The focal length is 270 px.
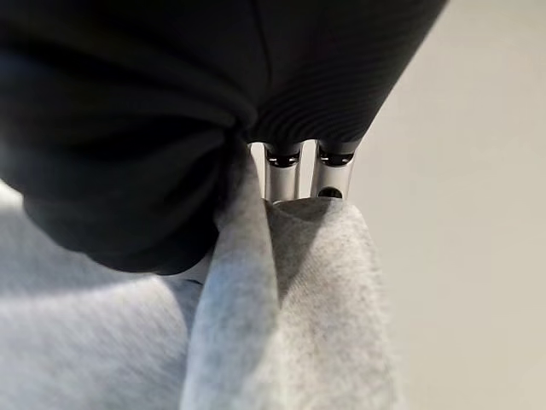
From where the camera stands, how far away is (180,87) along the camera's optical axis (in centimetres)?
5.4

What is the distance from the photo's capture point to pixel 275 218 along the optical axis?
0.11m

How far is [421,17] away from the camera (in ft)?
0.20

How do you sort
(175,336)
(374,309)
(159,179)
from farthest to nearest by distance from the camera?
(175,336) > (374,309) > (159,179)

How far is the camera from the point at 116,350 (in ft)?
0.41

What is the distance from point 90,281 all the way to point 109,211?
0.319ft

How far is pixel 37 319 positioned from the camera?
141mm

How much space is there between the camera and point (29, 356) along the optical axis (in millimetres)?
132

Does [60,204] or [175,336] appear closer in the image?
[60,204]

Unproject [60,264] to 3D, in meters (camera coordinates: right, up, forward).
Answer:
(-0.111, -0.026, 0.150)

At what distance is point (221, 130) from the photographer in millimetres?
71

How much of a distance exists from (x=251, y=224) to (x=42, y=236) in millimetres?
148

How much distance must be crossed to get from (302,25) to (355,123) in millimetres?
48

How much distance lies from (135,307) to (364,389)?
10.5 cm

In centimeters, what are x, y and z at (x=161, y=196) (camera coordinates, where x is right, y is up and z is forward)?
(-2.5, 0.5, 6.9)

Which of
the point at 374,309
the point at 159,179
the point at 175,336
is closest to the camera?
the point at 159,179

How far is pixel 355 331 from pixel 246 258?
40 millimetres

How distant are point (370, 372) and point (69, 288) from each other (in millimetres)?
147

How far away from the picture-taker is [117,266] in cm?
8.9

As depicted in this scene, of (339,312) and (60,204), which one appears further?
(339,312)

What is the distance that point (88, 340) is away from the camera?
129mm

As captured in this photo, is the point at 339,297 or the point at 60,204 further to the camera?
the point at 339,297

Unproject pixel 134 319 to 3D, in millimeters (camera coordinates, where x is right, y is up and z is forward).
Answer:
(-59, -48, 128)
